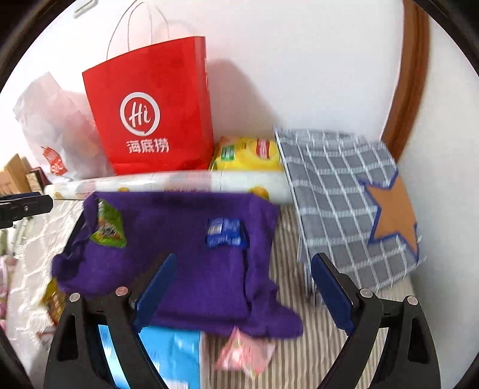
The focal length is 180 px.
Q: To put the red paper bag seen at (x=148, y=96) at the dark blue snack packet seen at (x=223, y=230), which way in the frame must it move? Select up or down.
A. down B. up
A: A.
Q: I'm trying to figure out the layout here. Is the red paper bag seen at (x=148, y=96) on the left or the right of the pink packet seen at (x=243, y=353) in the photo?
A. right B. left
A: B.
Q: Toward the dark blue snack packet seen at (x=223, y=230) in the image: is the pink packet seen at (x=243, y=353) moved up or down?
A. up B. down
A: A.
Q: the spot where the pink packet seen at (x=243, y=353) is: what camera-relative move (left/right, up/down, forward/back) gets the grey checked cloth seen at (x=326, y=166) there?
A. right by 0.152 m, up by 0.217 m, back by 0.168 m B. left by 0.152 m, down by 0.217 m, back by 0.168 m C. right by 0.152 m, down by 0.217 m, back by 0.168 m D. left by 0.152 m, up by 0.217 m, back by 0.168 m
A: B.
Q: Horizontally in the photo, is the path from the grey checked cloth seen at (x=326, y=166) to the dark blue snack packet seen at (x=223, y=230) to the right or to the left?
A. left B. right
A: A.
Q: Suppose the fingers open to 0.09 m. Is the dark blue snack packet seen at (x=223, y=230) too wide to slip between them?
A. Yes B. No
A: B.
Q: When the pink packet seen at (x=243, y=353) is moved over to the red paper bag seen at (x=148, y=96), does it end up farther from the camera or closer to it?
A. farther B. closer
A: A.
